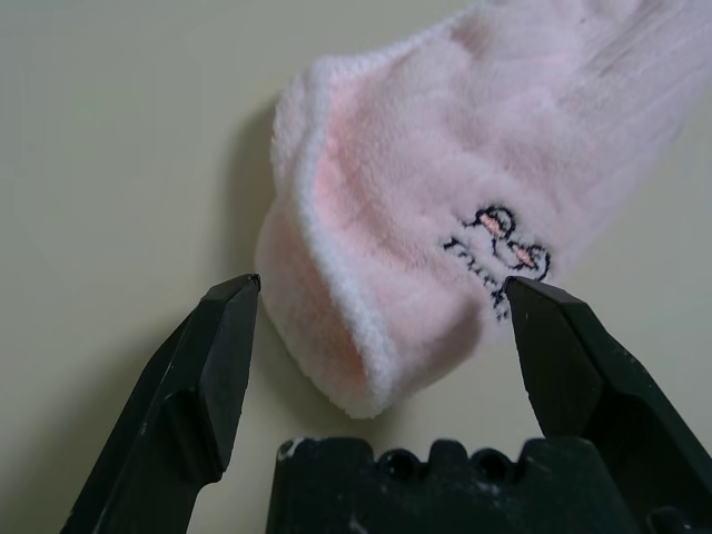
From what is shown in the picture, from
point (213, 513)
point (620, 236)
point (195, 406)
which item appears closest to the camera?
point (195, 406)

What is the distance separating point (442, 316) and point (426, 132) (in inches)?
2.54

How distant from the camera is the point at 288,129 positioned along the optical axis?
14.1cm

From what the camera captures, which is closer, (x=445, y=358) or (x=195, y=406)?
(x=195, y=406)

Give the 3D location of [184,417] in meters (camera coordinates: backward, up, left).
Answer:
(-0.077, -0.026, 0.030)

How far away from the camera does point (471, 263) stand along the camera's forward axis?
138 mm

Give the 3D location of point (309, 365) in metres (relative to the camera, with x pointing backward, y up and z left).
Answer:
(-0.128, -0.028, 0.013)

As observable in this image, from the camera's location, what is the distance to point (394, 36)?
7.90 inches

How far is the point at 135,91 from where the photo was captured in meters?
0.17

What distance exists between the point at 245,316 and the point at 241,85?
0.11 m

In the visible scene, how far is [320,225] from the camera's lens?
0.404 feet

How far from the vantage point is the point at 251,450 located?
0.13 meters

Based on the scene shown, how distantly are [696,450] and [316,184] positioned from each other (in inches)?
4.19

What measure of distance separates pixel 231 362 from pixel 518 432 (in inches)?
3.77

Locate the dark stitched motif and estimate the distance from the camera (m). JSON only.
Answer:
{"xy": [500, 246], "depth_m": 0.145}

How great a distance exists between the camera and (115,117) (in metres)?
0.16

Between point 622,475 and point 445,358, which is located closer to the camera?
point 622,475

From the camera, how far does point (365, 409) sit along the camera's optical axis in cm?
11.9
